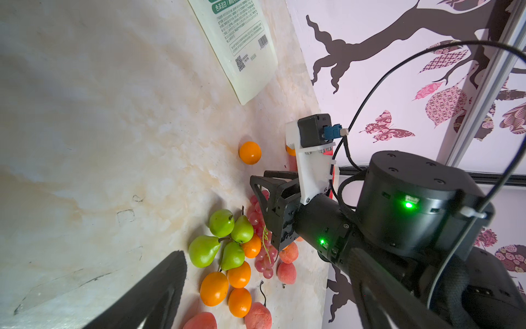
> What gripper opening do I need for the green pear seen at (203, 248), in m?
Roughly 0.030m.
